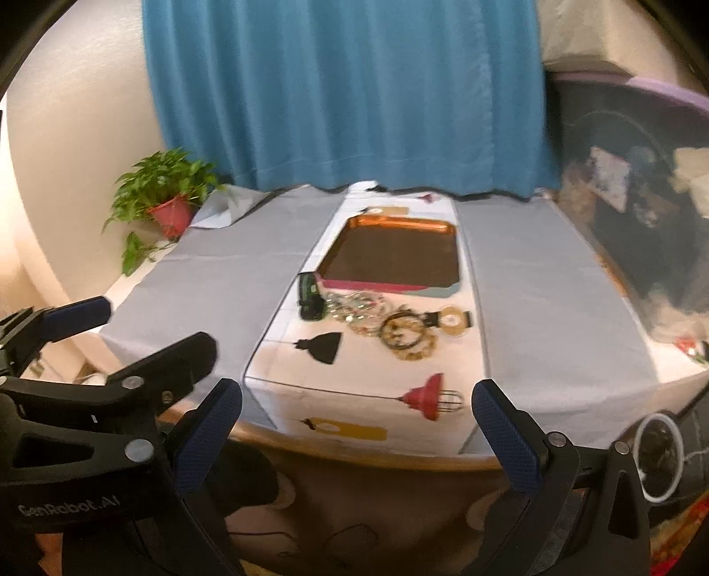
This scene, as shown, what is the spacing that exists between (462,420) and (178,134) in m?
1.174

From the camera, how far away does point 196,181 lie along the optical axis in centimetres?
66.6

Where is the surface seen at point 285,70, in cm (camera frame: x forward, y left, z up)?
(58.6, 21.0, 69.4)

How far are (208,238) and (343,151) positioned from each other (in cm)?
48.2

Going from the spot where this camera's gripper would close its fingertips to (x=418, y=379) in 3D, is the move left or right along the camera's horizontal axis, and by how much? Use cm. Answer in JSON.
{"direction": "right", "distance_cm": 7.7}

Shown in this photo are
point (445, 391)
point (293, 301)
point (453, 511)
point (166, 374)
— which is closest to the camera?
point (166, 374)

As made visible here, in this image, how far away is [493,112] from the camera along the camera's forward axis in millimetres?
524

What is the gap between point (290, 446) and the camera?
0.689 metres

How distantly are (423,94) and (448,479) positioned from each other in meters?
1.036

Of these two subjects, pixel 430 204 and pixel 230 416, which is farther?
pixel 430 204

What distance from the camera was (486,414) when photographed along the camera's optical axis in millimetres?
98

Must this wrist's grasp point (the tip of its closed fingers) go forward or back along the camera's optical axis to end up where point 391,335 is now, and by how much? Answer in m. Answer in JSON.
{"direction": "forward", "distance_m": 0.248}

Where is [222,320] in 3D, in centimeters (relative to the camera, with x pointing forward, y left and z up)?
(44.2, 23.4, -3.6)

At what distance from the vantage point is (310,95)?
1.999 feet

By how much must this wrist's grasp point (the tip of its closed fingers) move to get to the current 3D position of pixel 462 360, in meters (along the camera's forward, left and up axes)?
(0.202, -0.138, -0.042)

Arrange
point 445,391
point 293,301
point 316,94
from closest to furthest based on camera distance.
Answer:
point 445,391 < point 293,301 < point 316,94

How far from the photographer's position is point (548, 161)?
0.599 meters

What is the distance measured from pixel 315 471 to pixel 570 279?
0.797m

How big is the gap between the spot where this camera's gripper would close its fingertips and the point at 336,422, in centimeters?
26.9

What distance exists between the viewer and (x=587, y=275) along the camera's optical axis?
1.334ft

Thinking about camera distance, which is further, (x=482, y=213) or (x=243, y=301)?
(x=482, y=213)

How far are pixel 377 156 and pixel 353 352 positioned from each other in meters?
0.610

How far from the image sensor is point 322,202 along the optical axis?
783 millimetres

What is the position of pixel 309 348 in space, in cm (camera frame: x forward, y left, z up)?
(37.6, 6.4, -6.8)

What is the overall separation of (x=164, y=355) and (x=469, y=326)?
1.230 feet

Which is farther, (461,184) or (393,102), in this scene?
(461,184)

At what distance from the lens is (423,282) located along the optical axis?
457 millimetres
